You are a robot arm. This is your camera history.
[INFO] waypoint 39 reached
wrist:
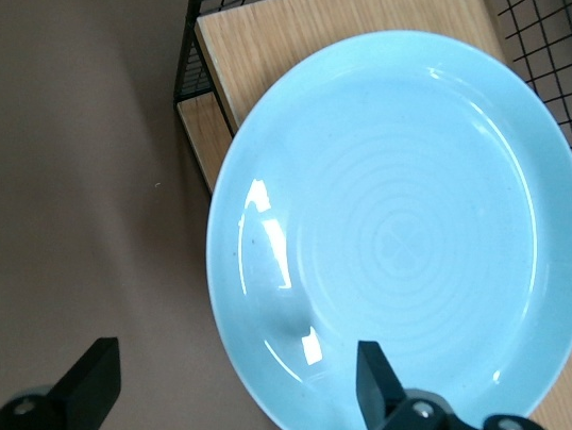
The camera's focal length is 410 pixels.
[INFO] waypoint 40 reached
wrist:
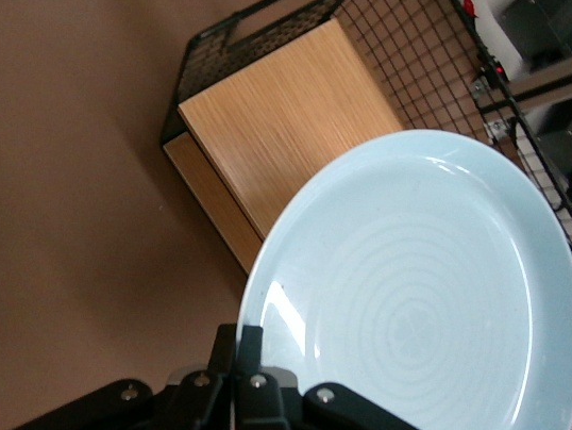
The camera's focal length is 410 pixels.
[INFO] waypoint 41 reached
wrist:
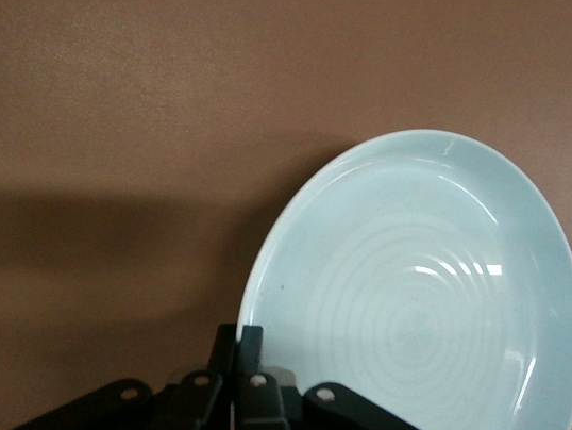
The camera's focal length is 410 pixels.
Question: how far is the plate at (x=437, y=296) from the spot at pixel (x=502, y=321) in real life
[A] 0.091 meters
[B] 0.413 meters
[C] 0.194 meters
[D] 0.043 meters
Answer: D

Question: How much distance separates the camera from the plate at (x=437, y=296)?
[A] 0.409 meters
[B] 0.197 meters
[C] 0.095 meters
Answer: B

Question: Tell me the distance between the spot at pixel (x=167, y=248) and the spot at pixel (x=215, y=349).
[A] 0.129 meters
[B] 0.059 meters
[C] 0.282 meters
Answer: B

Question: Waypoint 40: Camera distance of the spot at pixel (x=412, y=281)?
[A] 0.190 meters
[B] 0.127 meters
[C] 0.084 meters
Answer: A

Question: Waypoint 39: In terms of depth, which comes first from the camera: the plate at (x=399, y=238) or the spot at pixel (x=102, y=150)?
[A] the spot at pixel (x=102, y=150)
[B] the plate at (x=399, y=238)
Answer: B

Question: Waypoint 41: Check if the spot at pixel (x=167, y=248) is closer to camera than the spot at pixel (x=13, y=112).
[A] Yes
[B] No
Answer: B

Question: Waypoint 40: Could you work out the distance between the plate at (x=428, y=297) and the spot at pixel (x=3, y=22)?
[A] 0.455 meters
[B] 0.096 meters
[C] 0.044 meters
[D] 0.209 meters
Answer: A

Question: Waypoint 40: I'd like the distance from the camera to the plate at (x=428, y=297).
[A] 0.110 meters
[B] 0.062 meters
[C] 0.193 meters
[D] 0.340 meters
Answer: C

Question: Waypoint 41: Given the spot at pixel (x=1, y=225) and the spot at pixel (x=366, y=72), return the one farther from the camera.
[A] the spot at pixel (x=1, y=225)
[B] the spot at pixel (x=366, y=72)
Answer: B

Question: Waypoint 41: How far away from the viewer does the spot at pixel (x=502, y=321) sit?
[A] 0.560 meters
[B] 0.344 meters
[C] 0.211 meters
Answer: C

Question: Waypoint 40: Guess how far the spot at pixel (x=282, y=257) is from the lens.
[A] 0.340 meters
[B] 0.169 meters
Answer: B

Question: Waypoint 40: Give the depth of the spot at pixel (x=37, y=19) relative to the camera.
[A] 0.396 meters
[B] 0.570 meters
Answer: A

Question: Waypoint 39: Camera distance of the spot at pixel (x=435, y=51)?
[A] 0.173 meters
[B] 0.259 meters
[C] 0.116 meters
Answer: A

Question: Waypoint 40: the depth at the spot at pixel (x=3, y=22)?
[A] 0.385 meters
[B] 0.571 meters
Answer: A

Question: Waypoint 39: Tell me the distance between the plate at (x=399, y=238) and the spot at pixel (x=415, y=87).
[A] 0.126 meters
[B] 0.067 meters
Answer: B

